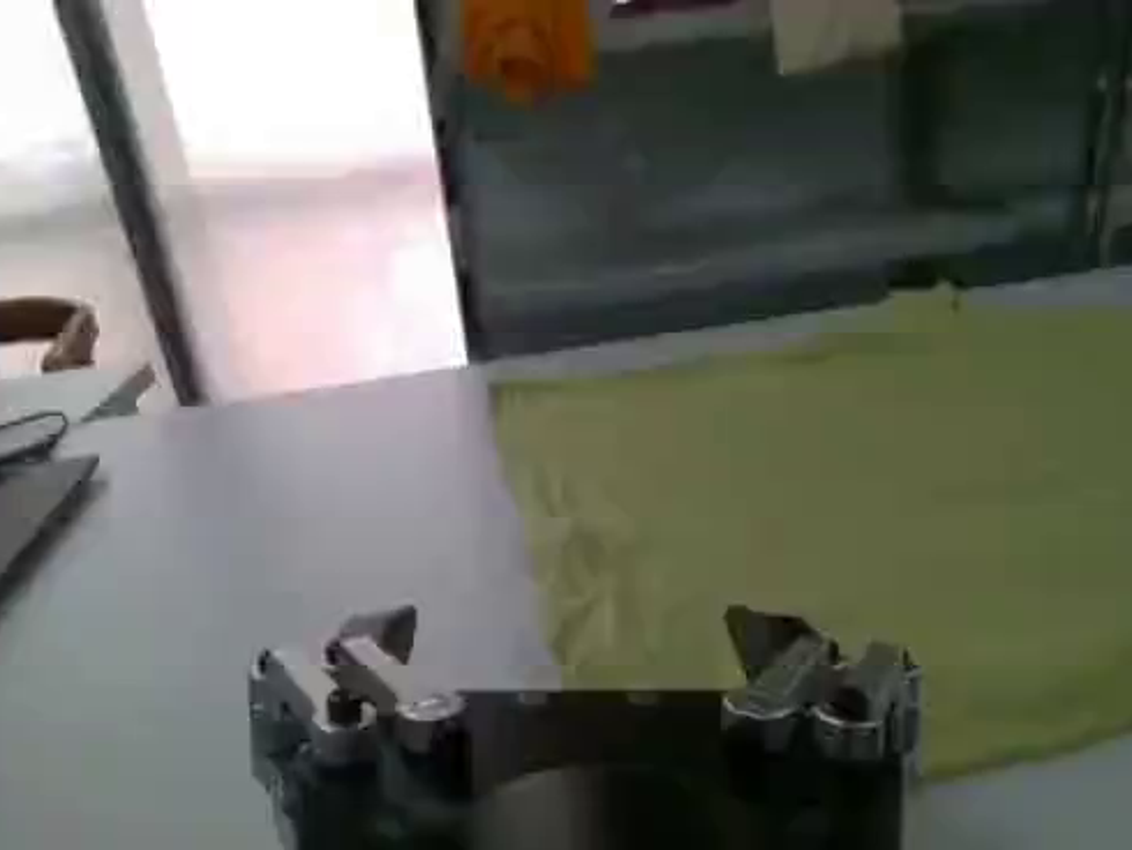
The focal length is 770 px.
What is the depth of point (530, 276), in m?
1.258
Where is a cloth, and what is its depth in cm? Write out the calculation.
Location: (527, 35)
Edges: (465, 51), (594, 51)
Apparent size = 594 − 465 = 129 px
Physical size ≈ 18.0 cm
Depth = focal length × physical size / apparent size = 770 × 18.0 / 129 = 107.4 cm
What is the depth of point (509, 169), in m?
1.459
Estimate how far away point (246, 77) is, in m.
1.558
